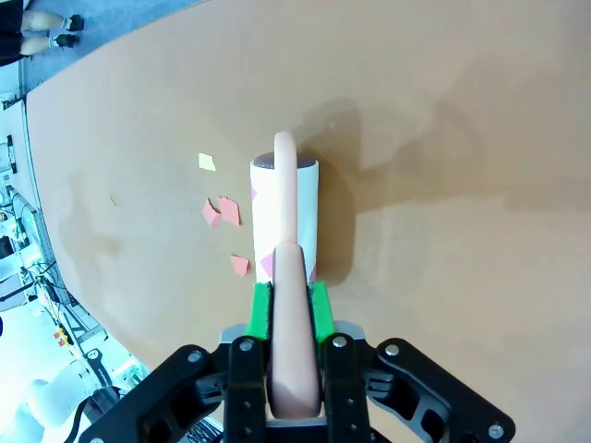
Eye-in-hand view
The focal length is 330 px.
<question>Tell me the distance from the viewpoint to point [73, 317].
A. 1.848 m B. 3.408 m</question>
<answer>A.</answer>
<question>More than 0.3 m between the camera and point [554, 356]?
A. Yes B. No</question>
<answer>B.</answer>
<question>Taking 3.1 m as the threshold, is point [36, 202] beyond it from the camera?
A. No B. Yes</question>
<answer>A.</answer>
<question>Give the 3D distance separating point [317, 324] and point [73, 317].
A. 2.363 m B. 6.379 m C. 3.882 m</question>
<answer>A.</answer>
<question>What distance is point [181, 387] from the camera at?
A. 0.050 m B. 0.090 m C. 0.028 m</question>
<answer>B.</answer>
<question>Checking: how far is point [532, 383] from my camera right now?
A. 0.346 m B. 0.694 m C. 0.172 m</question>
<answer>C.</answer>
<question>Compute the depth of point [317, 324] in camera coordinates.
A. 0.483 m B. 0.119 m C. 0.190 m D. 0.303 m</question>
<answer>B.</answer>
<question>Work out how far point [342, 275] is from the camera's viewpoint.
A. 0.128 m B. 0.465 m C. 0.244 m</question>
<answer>C.</answer>
